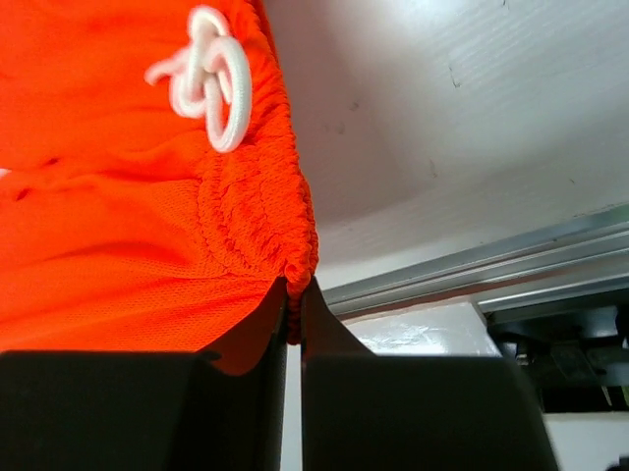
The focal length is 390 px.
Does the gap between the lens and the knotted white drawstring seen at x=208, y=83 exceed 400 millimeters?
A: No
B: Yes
A

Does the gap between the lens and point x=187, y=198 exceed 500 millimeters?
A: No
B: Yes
A

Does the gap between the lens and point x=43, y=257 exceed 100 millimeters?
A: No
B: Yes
B

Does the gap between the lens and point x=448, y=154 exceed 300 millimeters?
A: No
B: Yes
A

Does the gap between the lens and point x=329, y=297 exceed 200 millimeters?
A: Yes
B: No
A

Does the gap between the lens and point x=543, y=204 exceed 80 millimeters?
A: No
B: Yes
B

